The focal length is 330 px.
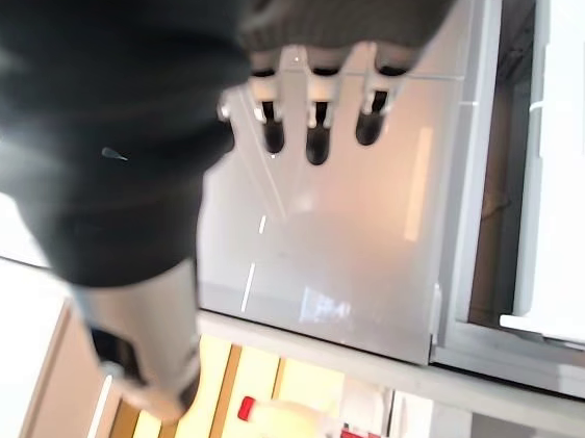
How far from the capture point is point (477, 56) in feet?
2.02

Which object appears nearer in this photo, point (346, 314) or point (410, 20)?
point (410, 20)

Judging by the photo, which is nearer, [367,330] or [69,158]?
[69,158]

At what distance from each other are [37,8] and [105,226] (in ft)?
0.11

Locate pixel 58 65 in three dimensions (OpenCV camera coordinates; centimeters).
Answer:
(-3.2, -2.1, 4.4)

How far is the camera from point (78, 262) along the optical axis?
0.201 feet

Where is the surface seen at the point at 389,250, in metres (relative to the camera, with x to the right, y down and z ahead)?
(0.146, 0.048, 0.503)

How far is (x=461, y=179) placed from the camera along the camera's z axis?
21.86 inches

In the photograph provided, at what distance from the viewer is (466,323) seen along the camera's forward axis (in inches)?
19.17

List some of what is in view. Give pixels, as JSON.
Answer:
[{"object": "bottle", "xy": [304, 430]}]

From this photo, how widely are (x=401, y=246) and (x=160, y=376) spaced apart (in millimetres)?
464

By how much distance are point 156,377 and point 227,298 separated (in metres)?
0.43

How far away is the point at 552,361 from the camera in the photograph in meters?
0.45

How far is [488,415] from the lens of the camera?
372 mm

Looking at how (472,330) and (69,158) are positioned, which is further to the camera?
(472,330)

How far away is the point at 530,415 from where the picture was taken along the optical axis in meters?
0.35

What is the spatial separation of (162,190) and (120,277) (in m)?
0.02

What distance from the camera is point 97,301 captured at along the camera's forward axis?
0.07 metres
